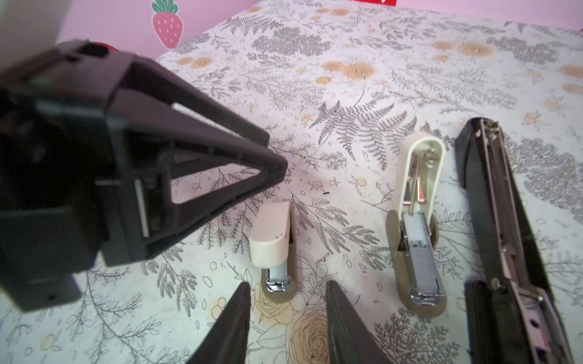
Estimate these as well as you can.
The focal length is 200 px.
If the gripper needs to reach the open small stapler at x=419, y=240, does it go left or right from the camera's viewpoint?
Right.
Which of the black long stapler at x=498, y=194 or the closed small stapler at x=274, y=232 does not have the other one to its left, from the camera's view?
The closed small stapler.
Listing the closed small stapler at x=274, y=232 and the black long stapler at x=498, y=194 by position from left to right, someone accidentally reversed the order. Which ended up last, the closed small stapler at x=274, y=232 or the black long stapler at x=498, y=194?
The closed small stapler.
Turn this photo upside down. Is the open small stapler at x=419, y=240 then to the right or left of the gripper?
Left.
